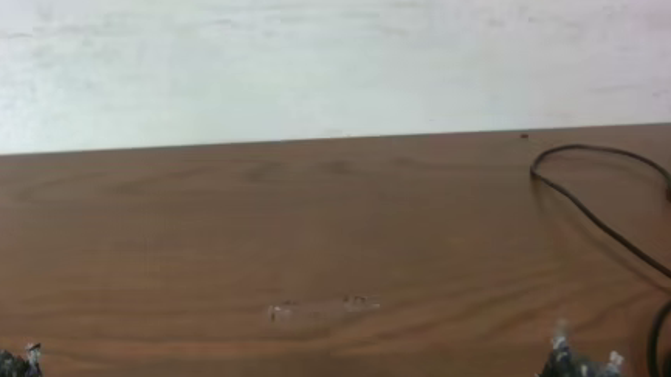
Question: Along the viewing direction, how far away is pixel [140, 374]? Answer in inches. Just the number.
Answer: 11.6

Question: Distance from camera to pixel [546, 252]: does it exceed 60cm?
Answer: no

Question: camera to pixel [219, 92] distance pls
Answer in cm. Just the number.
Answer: 58.1

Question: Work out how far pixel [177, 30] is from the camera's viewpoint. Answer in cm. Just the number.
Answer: 54.3

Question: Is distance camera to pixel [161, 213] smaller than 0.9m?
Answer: yes

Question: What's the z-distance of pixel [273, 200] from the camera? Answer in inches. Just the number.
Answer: 19.4

